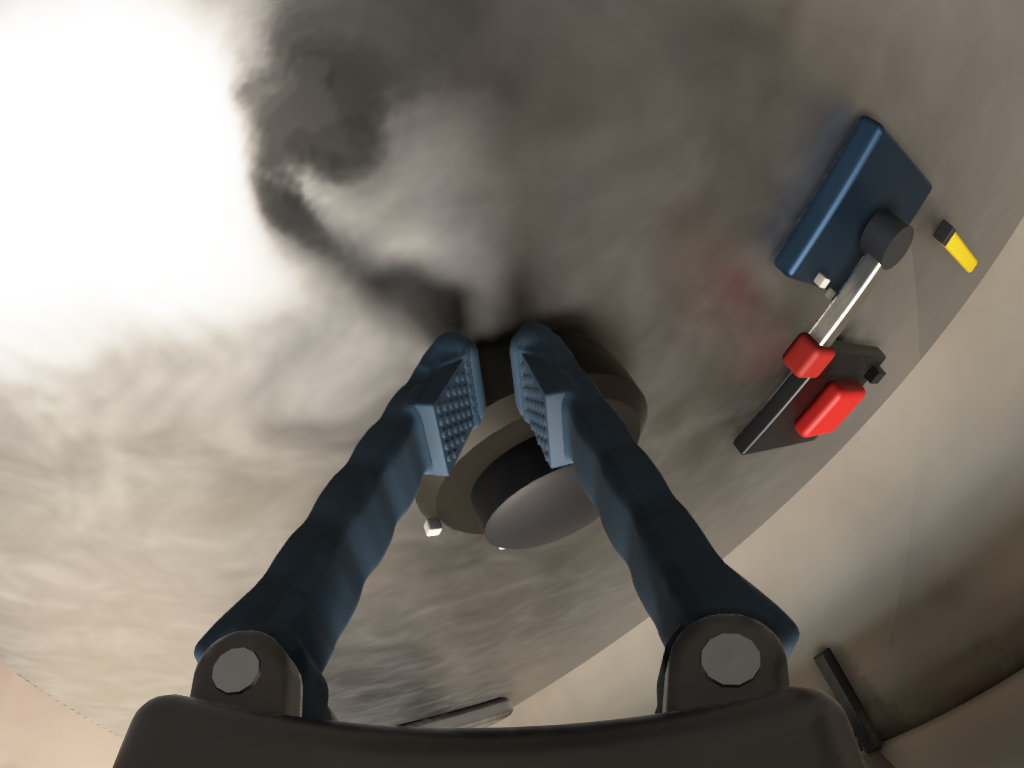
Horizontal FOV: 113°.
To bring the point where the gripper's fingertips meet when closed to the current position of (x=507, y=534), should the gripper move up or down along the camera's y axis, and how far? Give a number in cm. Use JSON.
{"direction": "down", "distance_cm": 6.6}

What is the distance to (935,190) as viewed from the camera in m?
0.244

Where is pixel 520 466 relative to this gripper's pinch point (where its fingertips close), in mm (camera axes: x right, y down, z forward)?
(8, 35, 13)

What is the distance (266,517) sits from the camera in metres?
0.226

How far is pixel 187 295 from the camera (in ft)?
0.438

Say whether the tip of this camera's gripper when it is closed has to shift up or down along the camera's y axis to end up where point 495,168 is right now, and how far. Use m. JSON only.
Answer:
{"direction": "up", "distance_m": 0.060}

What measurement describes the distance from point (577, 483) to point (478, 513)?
0.042 meters

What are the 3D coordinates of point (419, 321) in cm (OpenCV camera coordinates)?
(-3.2, -2.2, 17.9)

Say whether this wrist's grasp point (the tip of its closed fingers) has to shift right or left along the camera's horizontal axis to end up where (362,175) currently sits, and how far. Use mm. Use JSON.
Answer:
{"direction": "left", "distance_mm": 37}

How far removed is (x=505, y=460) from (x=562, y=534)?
0.194 ft

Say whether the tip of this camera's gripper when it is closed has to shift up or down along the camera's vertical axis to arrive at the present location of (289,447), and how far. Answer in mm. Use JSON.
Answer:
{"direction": "down", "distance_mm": 31}

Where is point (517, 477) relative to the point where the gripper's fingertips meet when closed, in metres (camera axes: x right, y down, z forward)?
(0.007, 0.039, 0.011)

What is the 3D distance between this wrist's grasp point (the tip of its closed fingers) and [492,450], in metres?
0.033

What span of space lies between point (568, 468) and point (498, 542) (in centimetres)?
4.9

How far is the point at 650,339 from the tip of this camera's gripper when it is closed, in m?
0.095

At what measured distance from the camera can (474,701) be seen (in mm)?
935

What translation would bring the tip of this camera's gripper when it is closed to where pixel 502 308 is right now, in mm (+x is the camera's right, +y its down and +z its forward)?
(1, -23, 12)

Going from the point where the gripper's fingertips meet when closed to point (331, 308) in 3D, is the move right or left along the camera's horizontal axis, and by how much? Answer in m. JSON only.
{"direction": "left", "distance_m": 0.054}

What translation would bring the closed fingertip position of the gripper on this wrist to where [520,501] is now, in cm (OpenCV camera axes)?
(0.8, 4.8, 1.1)

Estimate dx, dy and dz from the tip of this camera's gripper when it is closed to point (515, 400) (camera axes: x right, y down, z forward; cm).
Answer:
(0.6, 1.1, 0.5)
